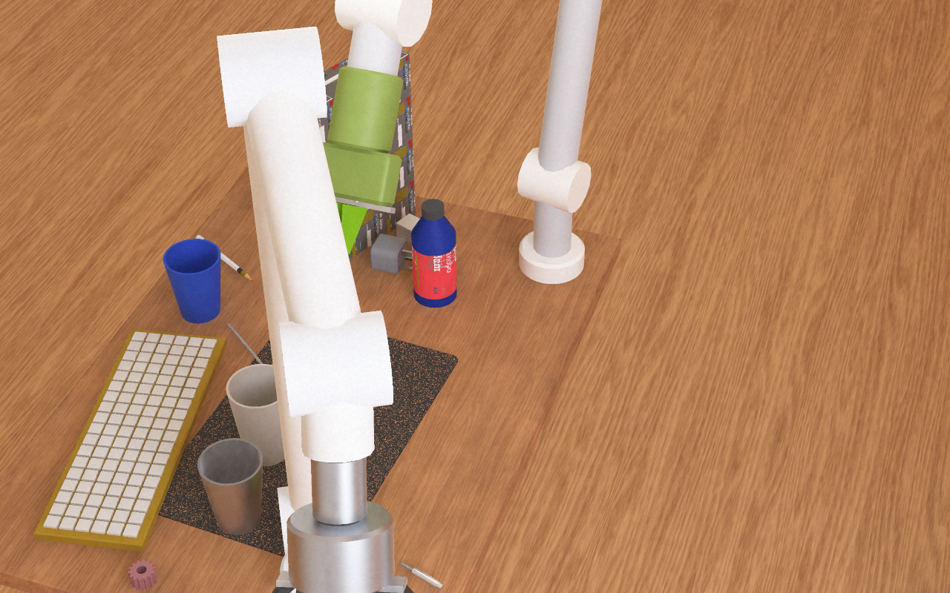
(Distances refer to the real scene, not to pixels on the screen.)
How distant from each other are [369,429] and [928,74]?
3.028 m

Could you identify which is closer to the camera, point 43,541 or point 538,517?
point 43,541

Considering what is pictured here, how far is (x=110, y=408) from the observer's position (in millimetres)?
1924

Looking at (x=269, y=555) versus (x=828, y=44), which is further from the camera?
(x=828, y=44)

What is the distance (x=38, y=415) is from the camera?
297.0 cm

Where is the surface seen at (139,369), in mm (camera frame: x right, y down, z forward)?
(-429, 94, 1977)

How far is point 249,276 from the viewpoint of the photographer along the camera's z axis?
213.5 centimetres

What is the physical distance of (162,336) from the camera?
2025 mm

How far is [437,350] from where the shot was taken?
2.027m

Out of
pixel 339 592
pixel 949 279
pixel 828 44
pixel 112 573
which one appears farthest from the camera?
pixel 828 44

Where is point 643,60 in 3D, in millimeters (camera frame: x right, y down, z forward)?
(429, -603, 3933)

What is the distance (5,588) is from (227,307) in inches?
34.48

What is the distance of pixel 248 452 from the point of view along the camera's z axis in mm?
1772

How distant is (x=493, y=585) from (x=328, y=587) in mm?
1497

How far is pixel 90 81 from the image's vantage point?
3871 millimetres

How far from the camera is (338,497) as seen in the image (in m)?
1.186

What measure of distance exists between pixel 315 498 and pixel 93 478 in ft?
2.364
